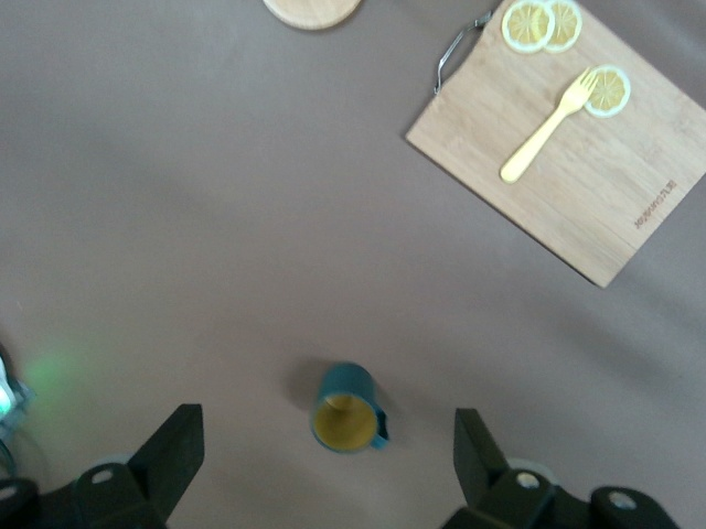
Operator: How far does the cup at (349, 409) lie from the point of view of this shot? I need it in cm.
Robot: Roughly 59.0 centimetres from the viewpoint.
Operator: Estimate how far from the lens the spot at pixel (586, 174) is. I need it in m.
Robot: 0.533 metres, roughly.
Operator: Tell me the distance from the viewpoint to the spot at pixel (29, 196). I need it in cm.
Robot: Roughly 56.1 centimetres.
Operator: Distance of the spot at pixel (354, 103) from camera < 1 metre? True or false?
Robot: true
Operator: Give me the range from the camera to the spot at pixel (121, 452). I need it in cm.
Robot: Depth: 63.3 centimetres.
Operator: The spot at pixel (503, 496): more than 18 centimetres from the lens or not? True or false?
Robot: false
